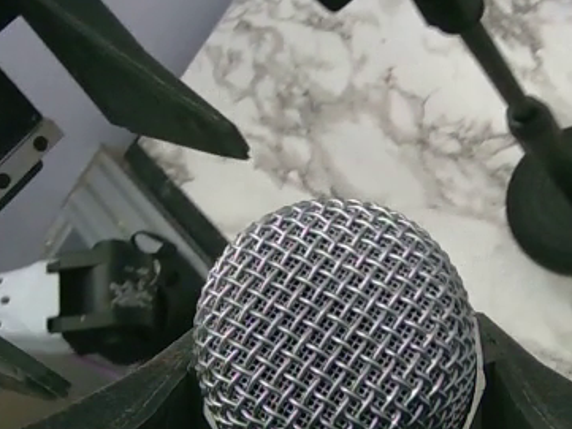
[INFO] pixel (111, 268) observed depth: 502 mm
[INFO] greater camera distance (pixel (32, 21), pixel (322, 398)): pixel (32, 21)
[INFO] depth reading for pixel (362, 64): 580 mm
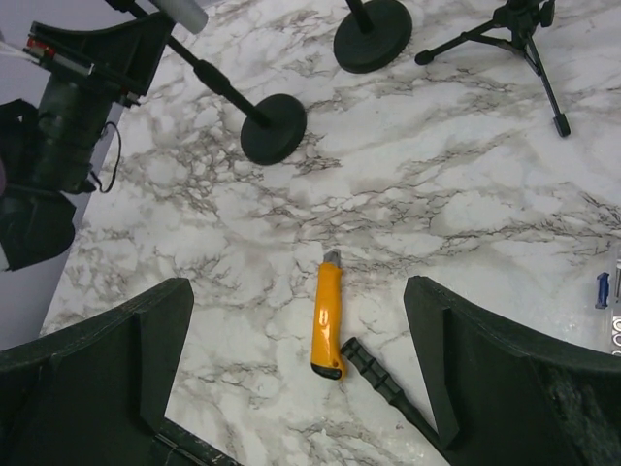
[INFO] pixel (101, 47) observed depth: 352 mm
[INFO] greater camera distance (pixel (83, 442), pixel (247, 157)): pixel (247, 157)
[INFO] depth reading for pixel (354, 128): 493 mm
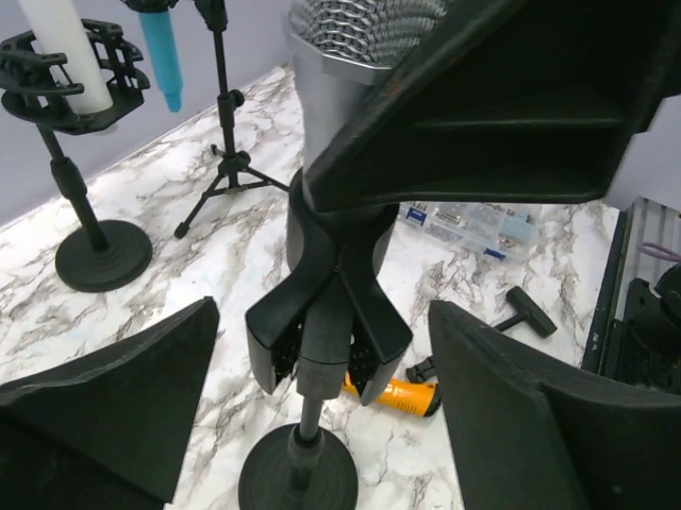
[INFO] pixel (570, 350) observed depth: 516 mm
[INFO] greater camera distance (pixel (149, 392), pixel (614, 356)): pixel (614, 356)
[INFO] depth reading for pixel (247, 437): 410 mm
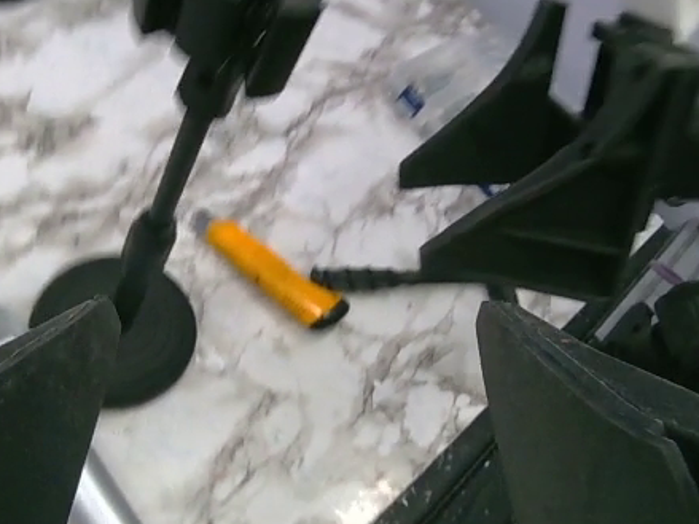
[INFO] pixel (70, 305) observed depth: 409 mm
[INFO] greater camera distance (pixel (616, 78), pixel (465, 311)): pixel (465, 311)
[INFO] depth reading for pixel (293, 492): 432 mm
